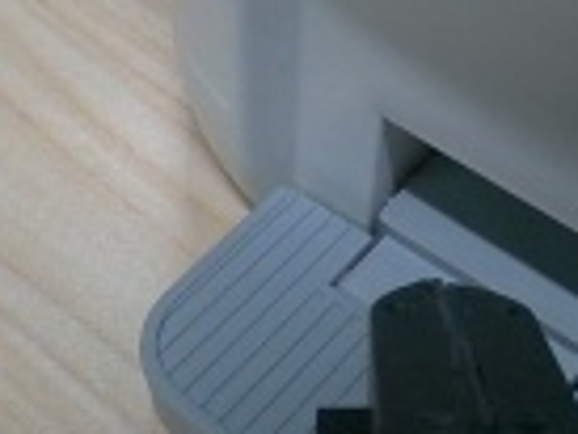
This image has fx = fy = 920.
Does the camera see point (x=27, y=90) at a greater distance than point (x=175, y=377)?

Yes

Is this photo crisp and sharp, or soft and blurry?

Soft and blurry

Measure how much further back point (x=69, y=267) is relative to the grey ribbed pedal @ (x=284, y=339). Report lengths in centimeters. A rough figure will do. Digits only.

2

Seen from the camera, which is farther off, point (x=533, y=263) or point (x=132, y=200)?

point (x=132, y=200)

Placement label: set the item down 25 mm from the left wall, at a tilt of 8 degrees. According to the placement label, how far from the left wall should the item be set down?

25 mm

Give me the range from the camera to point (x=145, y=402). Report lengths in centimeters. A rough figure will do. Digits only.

13

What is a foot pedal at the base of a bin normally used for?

It is pressed with a foot to open the bin's lid.

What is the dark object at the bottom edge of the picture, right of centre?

A black gripper finger

